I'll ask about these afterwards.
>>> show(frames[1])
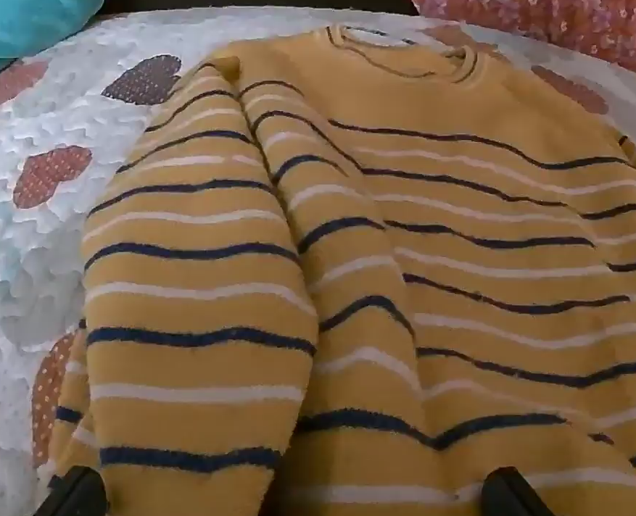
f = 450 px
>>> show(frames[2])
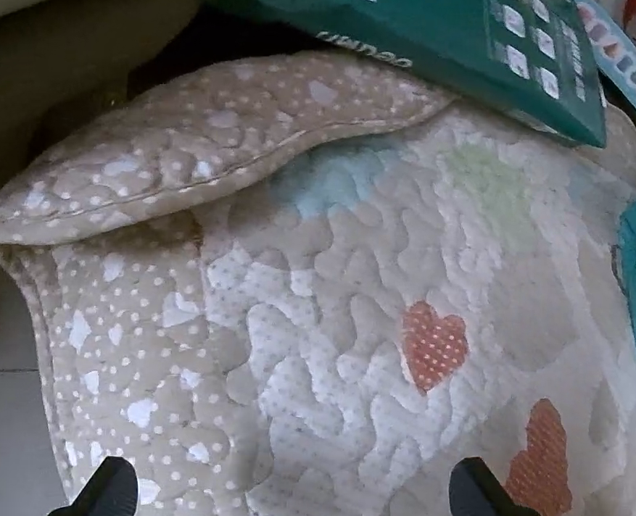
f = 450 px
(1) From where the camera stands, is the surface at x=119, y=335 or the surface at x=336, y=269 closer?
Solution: the surface at x=119, y=335
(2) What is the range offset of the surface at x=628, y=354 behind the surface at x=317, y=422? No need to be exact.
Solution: 20 centimeters
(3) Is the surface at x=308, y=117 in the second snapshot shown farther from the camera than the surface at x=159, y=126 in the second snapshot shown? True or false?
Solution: true
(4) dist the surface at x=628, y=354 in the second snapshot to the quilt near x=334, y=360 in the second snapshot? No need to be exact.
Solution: 37 centimeters
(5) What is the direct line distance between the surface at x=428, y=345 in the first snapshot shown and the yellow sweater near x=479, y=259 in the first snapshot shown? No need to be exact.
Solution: 6 centimeters
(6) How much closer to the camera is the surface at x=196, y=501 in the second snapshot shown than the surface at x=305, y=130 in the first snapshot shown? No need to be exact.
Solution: 8 centimeters
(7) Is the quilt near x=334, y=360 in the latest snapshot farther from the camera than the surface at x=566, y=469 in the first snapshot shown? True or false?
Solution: true
